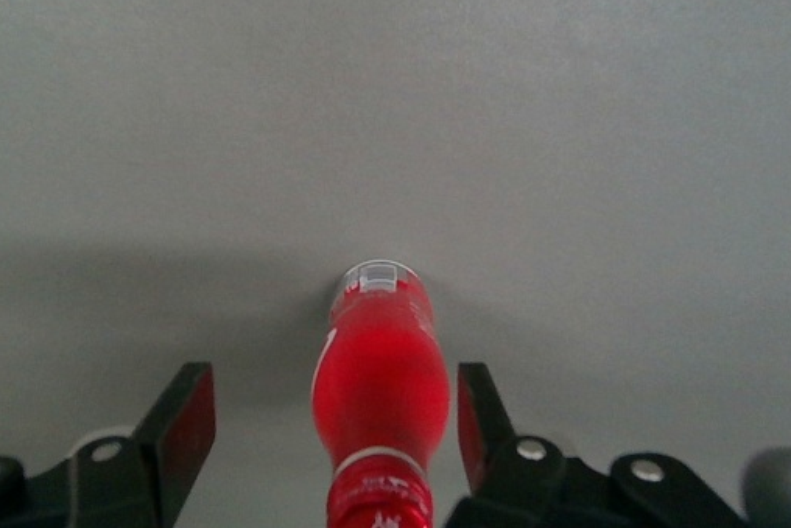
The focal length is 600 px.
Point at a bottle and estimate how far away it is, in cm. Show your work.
Position in the image: (380, 379)
Opposite edges: (313, 407), (447, 407)
Size in the image = 447 − 313 = 134 px
Real size ≈ 4.7 cm
Distance = focal length × real size ÷ size in the image = 600 × 4.7 ÷ 134 = 21.0 cm
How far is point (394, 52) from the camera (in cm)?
31.6
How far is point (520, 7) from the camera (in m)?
0.313
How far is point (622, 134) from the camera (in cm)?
32.0
